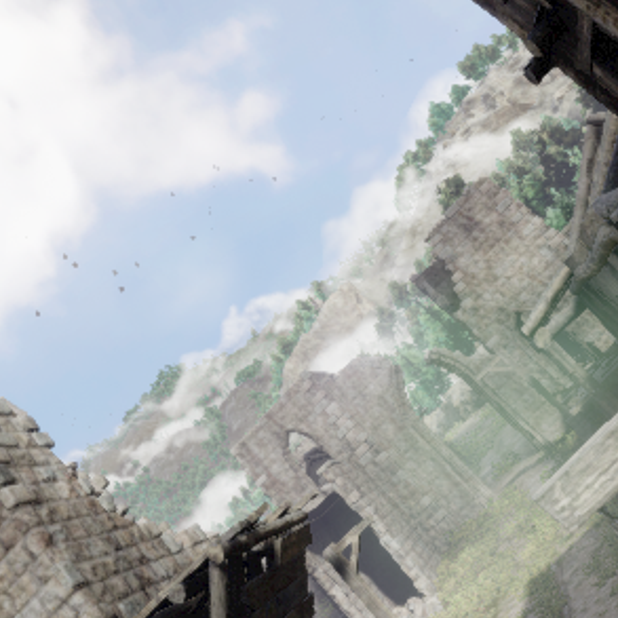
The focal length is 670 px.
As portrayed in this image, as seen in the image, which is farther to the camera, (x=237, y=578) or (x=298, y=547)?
(x=298, y=547)

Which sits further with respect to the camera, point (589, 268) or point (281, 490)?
point (281, 490)

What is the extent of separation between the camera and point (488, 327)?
32.7m

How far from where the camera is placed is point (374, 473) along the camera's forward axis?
3297 cm

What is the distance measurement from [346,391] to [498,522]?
10.0 metres

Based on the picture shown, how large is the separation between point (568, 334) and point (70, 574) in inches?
1050

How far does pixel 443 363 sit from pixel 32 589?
25.4 meters

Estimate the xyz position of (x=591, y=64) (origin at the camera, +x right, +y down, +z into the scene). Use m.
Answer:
(3.55, -3.08, 8.84)

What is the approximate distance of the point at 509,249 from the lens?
32956 millimetres

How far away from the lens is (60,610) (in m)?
10.1

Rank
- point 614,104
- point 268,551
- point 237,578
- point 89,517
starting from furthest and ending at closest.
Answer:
point 268,551 > point 89,517 > point 237,578 > point 614,104

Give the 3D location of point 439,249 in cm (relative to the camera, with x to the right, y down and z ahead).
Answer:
(636, -285, 3386)

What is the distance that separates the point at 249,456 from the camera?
3499cm

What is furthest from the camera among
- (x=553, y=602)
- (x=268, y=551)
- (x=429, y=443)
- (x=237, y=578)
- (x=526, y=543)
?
(x=429, y=443)

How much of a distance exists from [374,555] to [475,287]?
13.8 meters

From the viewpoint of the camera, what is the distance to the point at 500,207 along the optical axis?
33.2 metres

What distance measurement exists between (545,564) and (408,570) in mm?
8530

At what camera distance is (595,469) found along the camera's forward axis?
2793mm

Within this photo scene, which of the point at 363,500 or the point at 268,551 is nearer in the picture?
the point at 268,551

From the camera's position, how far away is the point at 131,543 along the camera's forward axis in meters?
12.5

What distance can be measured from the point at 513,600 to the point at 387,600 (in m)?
13.9

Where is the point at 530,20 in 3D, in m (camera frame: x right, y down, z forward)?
(2.95, -3.87, 9.35)

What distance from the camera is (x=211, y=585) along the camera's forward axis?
10315mm
